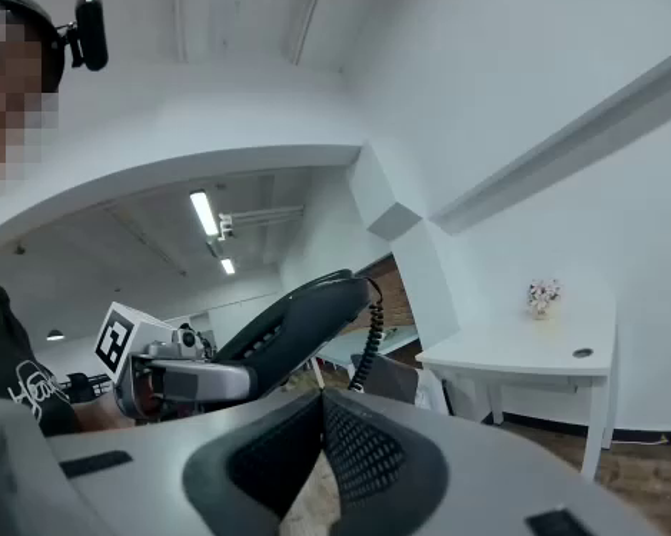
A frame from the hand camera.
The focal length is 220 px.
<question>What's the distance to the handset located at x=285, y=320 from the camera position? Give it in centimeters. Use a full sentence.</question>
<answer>Looking through the camera, the handset located at x=285, y=320 is about 15.6 centimeters away.</answer>
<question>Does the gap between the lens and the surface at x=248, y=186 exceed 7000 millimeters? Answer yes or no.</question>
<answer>No.</answer>
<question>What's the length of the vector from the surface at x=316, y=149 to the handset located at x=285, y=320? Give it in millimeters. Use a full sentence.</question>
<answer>The Euclidean distance from the surface at x=316, y=149 to the handset located at x=285, y=320 measures 1444 millimeters.</answer>
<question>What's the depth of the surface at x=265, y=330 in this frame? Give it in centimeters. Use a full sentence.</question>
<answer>The estimated depth of the surface at x=265, y=330 from the camera is 16.1 centimeters.</answer>
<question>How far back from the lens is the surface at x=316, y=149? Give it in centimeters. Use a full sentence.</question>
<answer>The surface at x=316, y=149 sits 133.5 centimeters from the camera.</answer>
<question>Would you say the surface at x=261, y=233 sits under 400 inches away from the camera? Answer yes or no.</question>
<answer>Yes.</answer>
